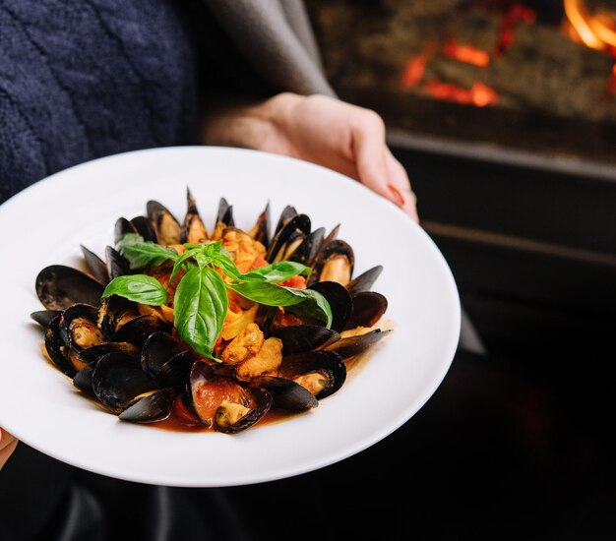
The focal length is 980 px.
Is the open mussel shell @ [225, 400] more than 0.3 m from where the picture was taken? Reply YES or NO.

YES

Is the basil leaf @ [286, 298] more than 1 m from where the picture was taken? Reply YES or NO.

NO

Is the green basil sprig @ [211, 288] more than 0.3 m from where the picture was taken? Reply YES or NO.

YES

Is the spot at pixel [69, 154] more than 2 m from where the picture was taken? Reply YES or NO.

NO

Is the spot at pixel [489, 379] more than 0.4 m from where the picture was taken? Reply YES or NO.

YES

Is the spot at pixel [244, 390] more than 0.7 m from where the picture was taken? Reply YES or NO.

NO

